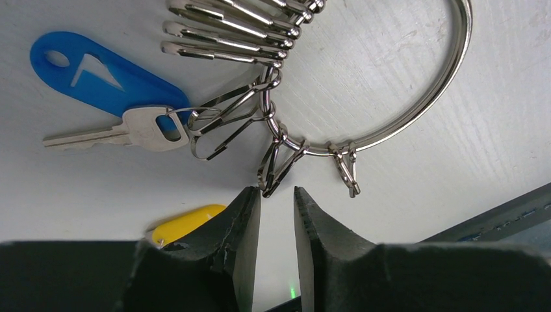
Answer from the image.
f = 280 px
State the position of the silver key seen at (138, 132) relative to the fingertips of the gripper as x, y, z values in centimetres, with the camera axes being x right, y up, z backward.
(-5.4, 2.9, 3.8)

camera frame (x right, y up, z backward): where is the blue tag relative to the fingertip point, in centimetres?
(-6.2, 4.7, 5.9)

